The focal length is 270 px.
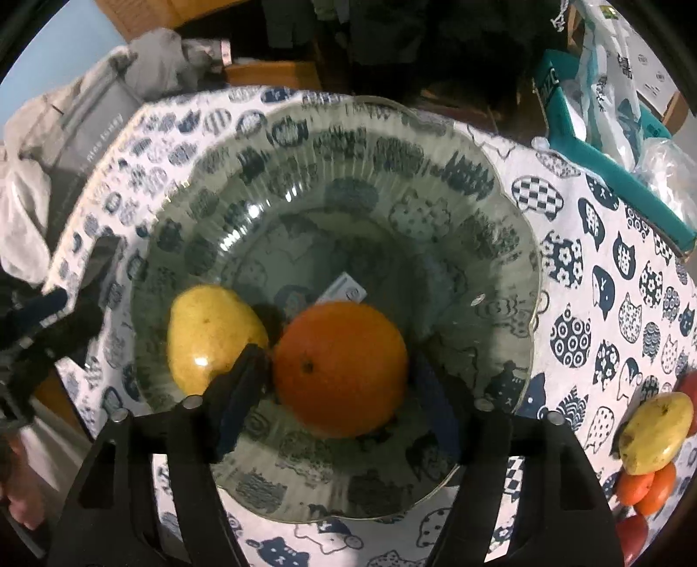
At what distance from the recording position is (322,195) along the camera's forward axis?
0.192 metres

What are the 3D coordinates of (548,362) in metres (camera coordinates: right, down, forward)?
(0.118, 0.044, 0.111)

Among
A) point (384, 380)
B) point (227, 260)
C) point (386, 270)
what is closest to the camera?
point (384, 380)

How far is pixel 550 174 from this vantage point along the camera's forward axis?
13.8 cm

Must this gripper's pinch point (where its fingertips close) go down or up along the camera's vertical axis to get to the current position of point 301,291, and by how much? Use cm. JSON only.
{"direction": "up", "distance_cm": 3.1}

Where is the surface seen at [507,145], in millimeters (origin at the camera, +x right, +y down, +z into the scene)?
(129, -103, 154)

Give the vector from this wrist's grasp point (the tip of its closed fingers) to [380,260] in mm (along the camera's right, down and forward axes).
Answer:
(27, -50, 39)

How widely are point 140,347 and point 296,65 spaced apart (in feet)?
2.116

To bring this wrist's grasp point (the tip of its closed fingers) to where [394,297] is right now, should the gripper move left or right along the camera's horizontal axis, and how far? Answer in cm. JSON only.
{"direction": "right", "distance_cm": 3.3}

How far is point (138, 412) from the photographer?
6.63 inches

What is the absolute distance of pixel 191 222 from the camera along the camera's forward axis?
0.657ft

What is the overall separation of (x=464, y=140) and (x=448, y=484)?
0.226 m

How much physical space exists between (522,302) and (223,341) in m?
0.161

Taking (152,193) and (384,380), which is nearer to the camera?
(384,380)

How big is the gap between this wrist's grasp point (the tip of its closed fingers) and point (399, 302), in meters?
0.052

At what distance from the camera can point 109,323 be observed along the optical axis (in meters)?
0.209

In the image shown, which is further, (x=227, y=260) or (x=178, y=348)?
(x=227, y=260)

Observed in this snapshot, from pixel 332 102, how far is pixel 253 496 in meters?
0.312

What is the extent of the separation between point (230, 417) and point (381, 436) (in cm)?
9.7

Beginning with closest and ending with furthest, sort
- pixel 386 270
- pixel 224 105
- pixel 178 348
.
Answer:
1. pixel 178 348
2. pixel 386 270
3. pixel 224 105

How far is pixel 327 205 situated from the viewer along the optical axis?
19.0cm

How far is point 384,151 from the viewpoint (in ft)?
0.589

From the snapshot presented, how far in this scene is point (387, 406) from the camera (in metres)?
0.099

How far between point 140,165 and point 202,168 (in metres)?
0.163

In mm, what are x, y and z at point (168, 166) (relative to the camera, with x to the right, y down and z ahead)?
(-191, -132, 242)

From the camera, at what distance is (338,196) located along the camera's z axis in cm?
18.9

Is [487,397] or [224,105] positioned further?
[224,105]
